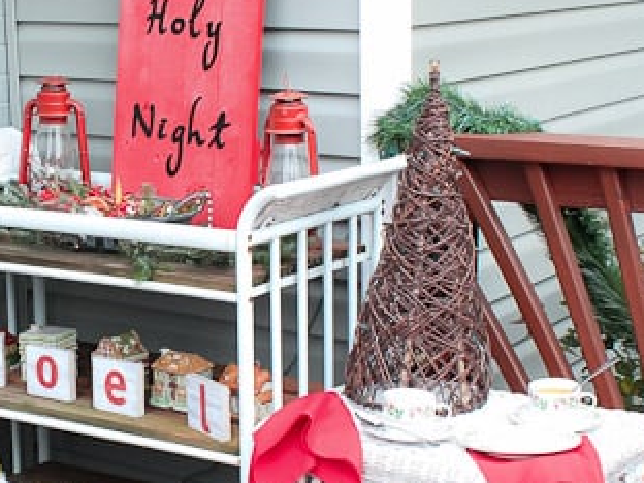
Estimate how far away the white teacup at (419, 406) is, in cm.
270.9
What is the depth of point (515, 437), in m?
2.596
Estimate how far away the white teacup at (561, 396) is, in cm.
271.1
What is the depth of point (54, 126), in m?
3.549
